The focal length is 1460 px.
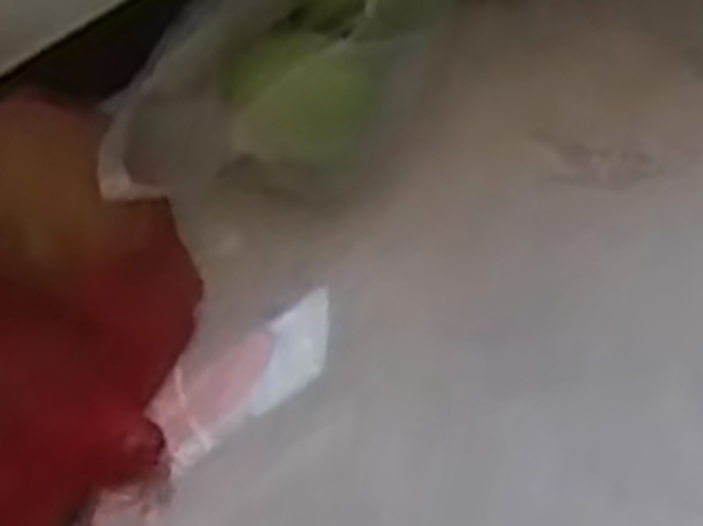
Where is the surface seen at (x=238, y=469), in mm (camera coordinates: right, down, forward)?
(-106, 193, 1372)

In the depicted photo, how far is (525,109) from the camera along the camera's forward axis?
4.898 feet

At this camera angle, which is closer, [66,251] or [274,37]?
[66,251]

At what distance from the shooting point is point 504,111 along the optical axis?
4.862 feet

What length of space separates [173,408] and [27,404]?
0.134 meters

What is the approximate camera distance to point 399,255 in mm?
1435

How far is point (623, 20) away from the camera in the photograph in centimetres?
155.7

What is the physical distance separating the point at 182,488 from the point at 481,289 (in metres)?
0.344

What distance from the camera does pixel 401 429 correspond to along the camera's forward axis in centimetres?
139.6

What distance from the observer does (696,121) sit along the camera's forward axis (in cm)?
151.7

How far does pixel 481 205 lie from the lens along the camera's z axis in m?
1.438

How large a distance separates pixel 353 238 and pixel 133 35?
303mm

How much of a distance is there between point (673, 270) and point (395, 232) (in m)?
0.267

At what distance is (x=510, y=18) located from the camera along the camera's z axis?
153.3cm

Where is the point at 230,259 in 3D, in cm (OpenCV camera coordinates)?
(-11.6, -0.4, 140.6)

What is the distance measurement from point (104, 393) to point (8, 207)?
0.192 meters

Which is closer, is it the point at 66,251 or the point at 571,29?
the point at 66,251

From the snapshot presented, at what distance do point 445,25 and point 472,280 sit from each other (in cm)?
27.3

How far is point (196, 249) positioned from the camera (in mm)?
1401

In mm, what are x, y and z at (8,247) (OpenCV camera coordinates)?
(-315, -14, 1339)
